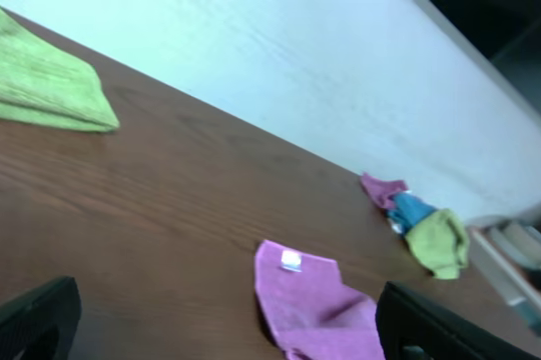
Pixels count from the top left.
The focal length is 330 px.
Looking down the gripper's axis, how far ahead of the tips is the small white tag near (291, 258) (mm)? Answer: about 240 mm
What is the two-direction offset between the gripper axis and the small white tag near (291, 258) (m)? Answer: 0.079 m to the right, 0.185 m down
